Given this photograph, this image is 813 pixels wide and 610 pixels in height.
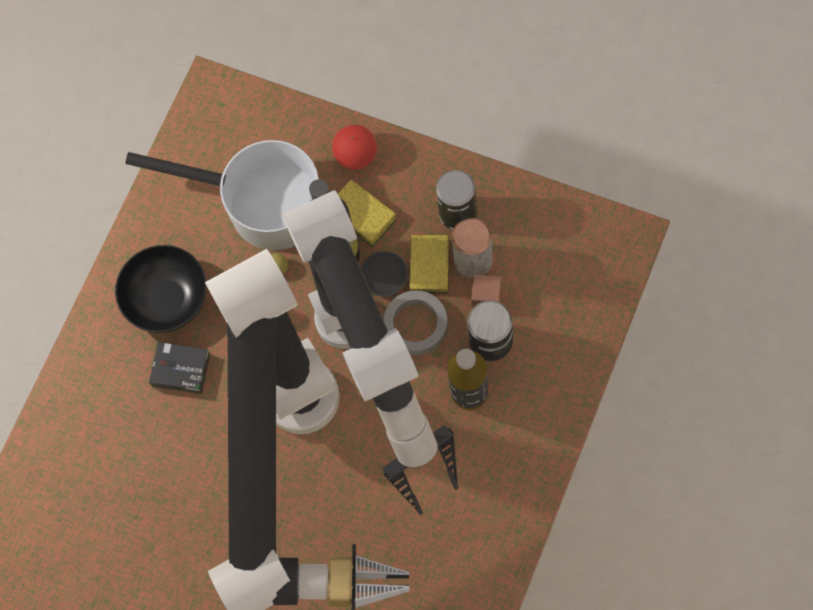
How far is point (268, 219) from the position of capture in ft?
9.910

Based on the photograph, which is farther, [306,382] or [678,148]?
[678,148]

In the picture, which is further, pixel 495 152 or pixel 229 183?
pixel 495 152

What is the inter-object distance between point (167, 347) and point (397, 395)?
0.666 m

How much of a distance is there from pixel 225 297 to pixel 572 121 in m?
1.628

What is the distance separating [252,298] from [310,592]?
47.4cm

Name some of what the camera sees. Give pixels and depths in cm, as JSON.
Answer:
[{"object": "bottle", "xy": [468, 380], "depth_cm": 274.6}]

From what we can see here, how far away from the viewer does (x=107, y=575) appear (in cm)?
283.7

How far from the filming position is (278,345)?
2640 millimetres

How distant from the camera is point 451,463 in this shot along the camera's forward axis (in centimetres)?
286.0

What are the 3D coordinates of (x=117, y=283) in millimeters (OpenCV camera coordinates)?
(-496, -37, 2948)

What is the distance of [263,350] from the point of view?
8.389 ft

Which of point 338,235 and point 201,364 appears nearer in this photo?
point 338,235

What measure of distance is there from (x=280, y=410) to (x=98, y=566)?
41.1cm

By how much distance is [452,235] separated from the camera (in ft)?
9.394

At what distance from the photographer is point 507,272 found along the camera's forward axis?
2963 millimetres

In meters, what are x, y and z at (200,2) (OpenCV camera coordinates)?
(-0.494, -0.725, 4.122)

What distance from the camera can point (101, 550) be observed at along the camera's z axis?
2.852 m
